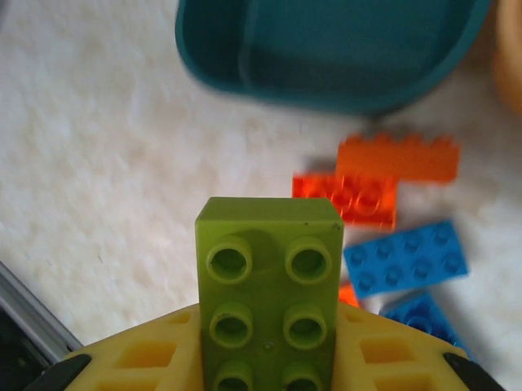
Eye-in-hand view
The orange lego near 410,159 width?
About 2.0 cm
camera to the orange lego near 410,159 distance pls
About 17.5 cm
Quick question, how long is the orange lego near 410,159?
About 6.2 cm
